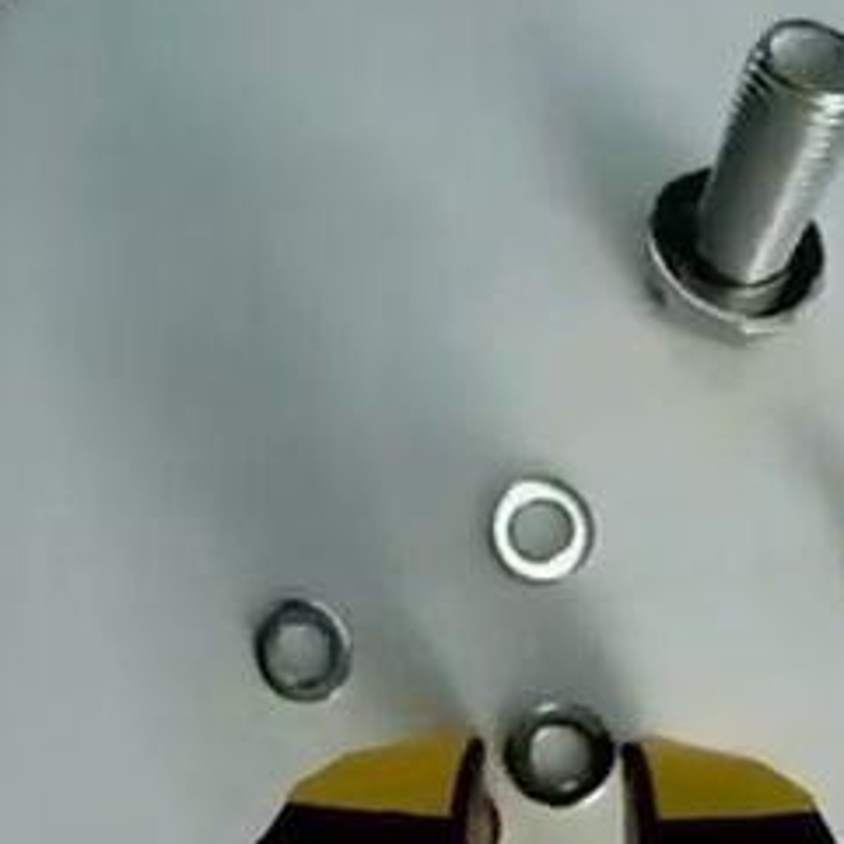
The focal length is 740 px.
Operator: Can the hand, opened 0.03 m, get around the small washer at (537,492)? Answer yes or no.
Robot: yes
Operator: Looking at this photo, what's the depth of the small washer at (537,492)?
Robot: 0.139 m
